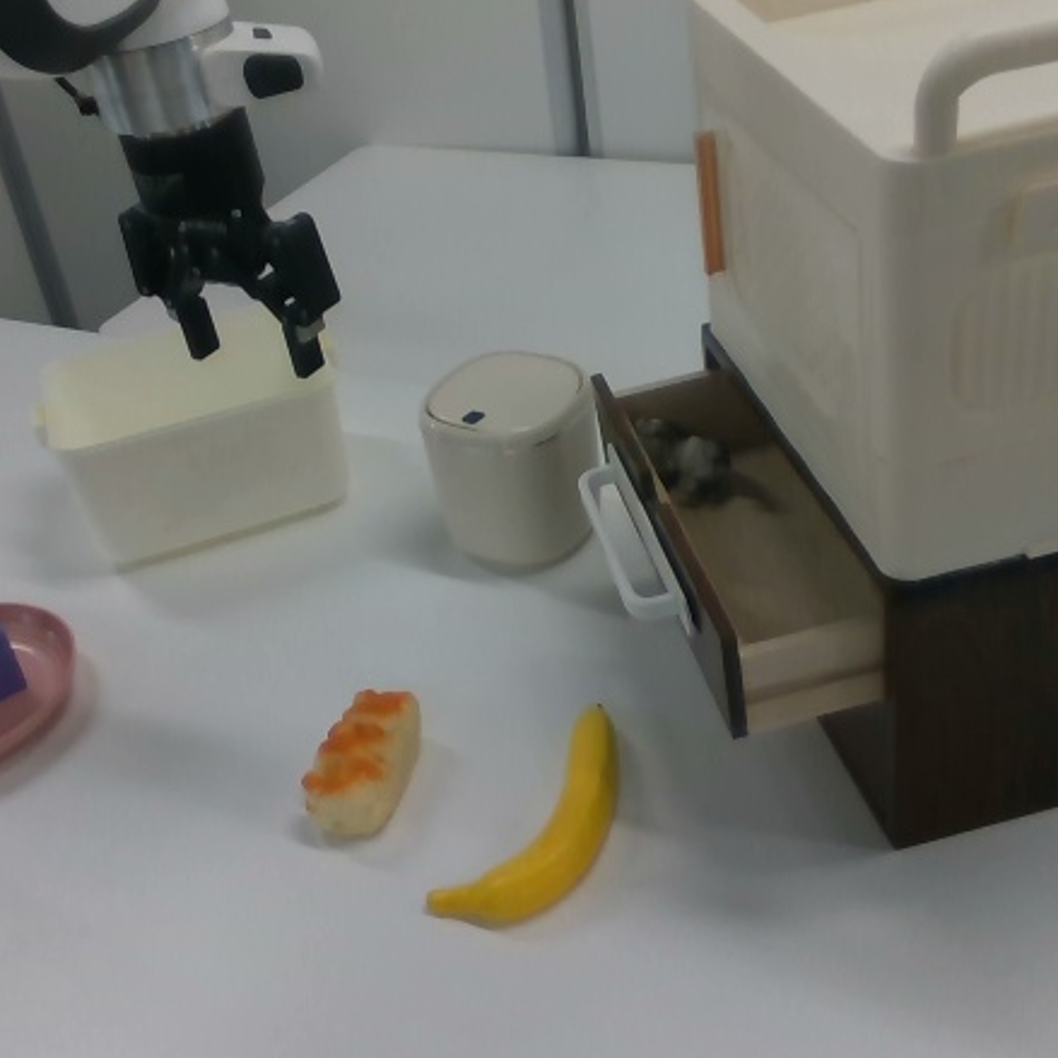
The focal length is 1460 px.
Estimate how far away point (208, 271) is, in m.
0.905
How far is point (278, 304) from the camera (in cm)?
88.5
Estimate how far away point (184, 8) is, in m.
0.797
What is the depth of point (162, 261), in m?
0.954
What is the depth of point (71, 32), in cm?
71.9
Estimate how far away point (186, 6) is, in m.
0.798
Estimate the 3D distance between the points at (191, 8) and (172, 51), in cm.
2.6
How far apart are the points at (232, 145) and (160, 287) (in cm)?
13.8
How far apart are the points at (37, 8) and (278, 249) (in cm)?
20.0
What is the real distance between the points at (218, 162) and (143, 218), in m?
0.102
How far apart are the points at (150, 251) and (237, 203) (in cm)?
10.3
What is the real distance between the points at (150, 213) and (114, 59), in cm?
9.7
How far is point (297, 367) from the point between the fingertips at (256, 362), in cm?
4.9
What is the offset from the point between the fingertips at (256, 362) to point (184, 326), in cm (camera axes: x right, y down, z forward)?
-4.7, -2.4, 0.2
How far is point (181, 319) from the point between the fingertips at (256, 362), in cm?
5.6
